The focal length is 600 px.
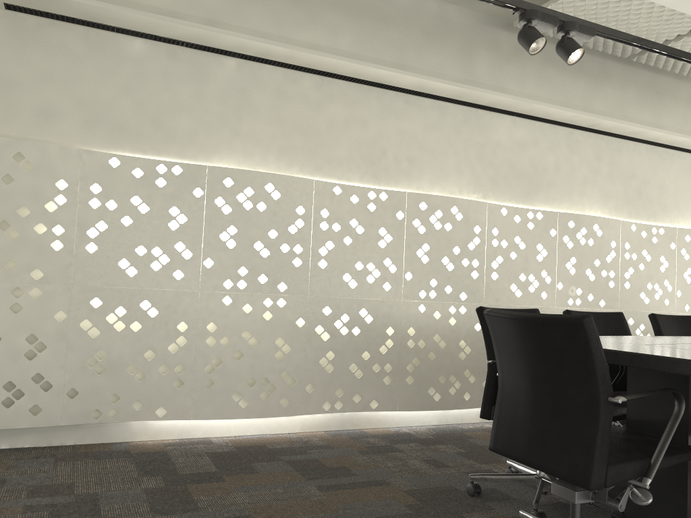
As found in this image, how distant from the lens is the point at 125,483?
2.34m

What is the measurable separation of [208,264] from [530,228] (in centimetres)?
219

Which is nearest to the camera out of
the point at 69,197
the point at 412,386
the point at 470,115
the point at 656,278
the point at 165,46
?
the point at 69,197

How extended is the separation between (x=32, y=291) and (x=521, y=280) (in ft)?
9.32

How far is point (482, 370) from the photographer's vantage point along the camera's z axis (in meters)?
3.77

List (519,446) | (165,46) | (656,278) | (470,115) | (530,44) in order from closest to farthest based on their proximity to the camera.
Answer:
(519,446) < (530,44) < (165,46) < (470,115) < (656,278)

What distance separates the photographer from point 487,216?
383 centimetres

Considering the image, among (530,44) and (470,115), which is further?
(470,115)

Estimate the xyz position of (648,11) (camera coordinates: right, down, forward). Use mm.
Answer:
(1747, -1427, 3454)

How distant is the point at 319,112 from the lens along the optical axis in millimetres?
3436

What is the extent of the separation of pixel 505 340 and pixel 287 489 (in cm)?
112

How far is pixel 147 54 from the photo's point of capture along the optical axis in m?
3.05

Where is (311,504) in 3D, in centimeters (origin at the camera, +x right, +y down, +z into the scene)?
(-13, 90, 221)

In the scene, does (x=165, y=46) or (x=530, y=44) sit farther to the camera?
(x=165, y=46)

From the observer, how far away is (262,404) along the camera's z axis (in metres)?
3.16

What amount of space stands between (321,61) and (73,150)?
1.34 meters

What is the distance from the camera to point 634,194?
4477 millimetres

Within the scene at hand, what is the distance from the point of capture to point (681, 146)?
4553 millimetres

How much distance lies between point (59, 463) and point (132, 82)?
1.83 meters

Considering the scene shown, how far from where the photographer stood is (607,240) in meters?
4.25

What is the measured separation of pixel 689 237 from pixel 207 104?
12.3 ft

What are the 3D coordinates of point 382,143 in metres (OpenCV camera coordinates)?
(0.22, -0.70, 3.60)

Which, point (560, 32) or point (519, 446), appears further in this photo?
point (560, 32)
